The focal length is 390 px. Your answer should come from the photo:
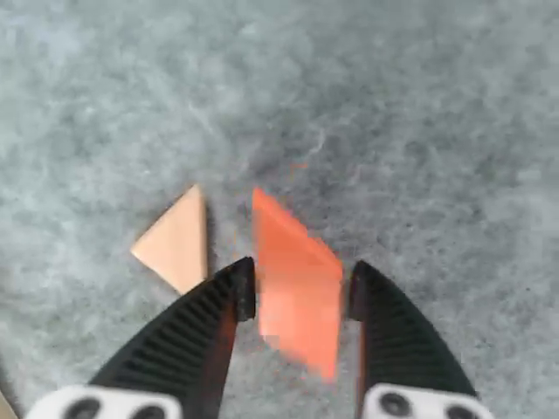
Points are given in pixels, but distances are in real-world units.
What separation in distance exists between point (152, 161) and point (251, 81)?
43 mm

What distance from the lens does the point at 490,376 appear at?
0.497 ft

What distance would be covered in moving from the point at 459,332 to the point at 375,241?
48 millimetres

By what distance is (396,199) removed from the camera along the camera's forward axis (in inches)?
5.37

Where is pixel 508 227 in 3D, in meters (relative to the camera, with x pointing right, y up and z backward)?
(0.077, -0.006, -0.138)

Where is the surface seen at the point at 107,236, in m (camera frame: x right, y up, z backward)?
(-0.064, -0.009, -0.140)

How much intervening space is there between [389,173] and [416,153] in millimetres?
11

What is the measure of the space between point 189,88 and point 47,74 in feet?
0.15

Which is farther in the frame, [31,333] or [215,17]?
[31,333]

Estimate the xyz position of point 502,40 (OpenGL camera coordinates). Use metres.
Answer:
(0.067, 0.053, -0.123)

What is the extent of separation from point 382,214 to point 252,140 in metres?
0.05

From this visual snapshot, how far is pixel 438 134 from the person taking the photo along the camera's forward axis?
0.428 feet

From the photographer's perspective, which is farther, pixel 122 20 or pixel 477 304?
pixel 477 304

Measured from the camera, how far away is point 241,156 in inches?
5.20

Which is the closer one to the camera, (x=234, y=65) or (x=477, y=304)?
(x=234, y=65)

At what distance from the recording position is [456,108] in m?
0.13

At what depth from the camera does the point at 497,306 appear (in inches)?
5.73

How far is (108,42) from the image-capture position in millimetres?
125

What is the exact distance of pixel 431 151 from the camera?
132 mm

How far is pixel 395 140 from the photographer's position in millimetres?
131

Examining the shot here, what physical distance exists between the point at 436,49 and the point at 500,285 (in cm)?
8.6
